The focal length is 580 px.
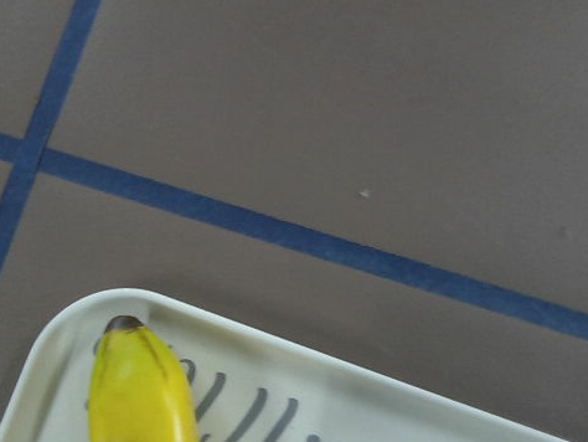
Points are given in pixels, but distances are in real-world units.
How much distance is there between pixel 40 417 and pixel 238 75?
148 mm

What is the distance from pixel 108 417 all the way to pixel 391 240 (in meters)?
0.120

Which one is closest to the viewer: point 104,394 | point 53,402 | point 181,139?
point 104,394

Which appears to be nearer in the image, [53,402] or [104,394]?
[104,394]

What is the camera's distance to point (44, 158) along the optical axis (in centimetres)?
21.9

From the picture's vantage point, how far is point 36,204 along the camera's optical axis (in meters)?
0.216

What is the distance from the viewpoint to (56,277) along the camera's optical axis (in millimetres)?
212

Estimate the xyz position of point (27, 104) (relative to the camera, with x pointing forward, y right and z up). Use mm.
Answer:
(221, -103, 45)

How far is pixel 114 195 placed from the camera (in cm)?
21.8

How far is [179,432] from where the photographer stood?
17.5cm

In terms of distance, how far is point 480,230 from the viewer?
0.744 ft

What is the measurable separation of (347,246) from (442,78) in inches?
3.04

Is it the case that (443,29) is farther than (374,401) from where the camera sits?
Yes

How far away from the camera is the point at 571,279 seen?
0.743ft

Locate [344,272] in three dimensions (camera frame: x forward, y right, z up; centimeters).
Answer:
(22.0, 1.9, -2.0)

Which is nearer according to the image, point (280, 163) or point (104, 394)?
point (104, 394)

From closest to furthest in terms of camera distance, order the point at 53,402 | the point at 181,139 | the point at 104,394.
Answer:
1. the point at 104,394
2. the point at 53,402
3. the point at 181,139

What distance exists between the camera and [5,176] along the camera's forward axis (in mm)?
216

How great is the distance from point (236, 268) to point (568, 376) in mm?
132

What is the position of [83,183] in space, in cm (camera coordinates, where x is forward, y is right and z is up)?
(21.8, -8.0, 1.5)

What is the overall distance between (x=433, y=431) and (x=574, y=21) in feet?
0.565

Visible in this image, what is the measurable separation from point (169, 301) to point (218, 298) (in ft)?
0.062

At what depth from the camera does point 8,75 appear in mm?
223
